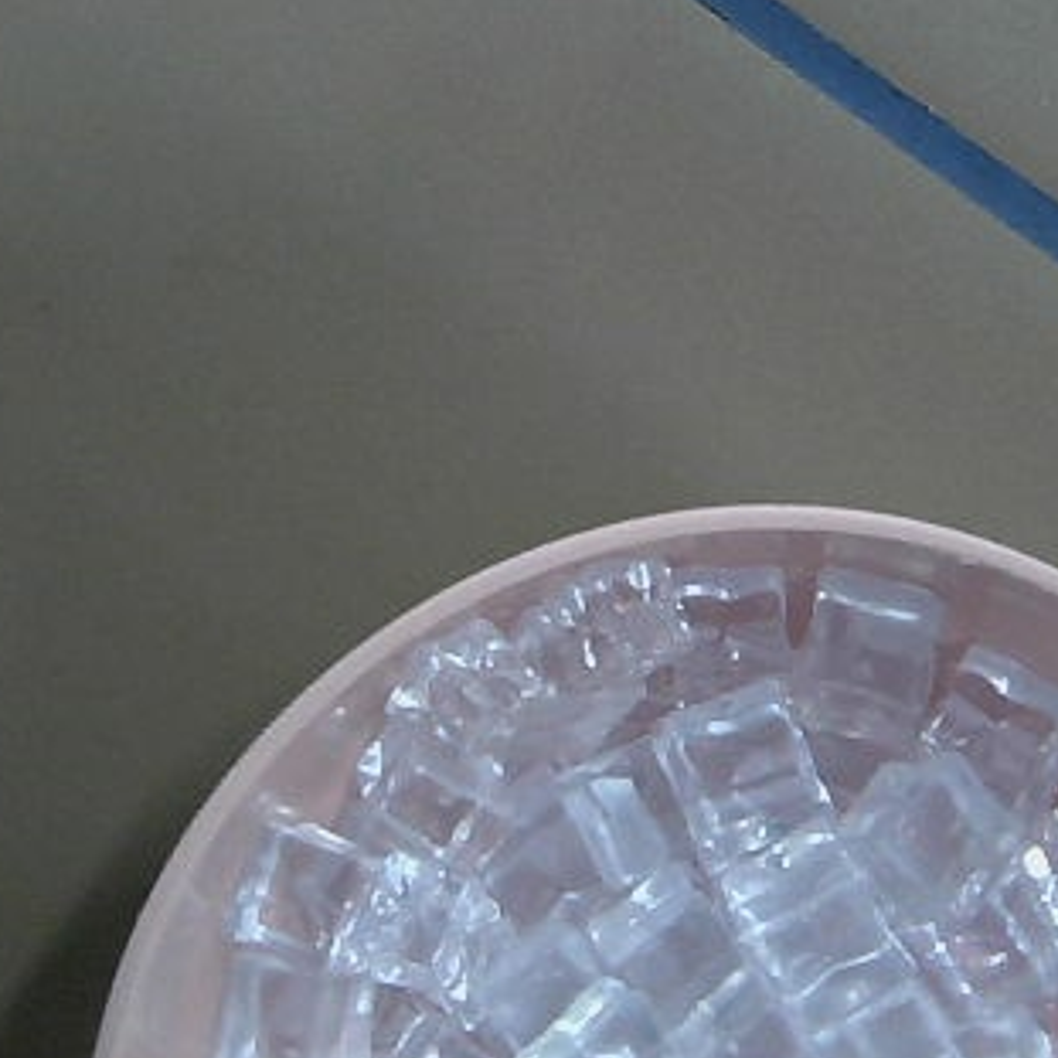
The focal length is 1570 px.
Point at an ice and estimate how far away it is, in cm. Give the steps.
Position in the image: (294, 1039)
Edges: (224, 1015), (367, 1044)
Size in pixels = sqrt((367 - 224)^2 + (1044 - 1015)^2) = 146 px
Physical size ≈ 2.6 cm
Depth = focal length * physical size / size in pixels = 1570 * 2.6 / 146 = 28.0 cm
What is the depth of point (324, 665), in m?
0.33
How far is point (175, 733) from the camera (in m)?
0.33
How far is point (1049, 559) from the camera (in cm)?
33.3
